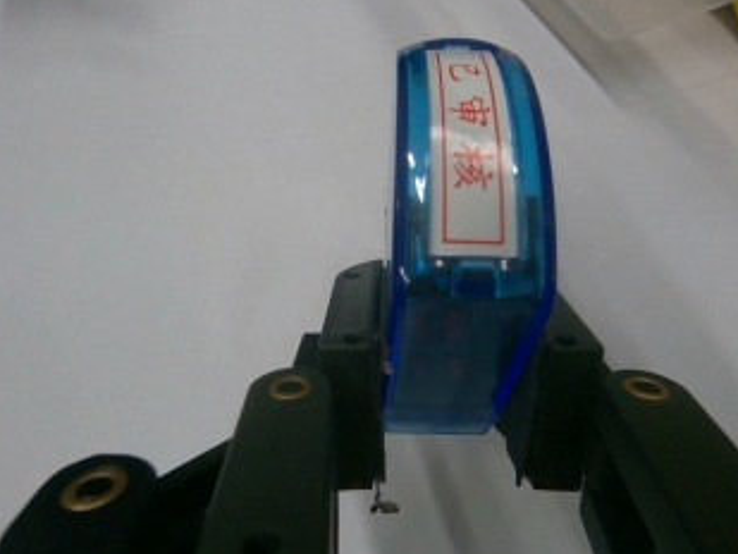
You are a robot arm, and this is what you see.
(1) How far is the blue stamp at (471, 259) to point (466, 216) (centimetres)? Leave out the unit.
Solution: 0.6
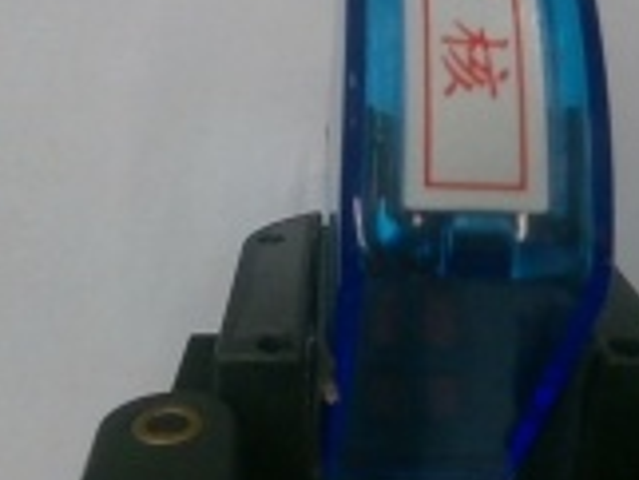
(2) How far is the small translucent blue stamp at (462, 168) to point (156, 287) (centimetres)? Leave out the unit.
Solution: 6.3
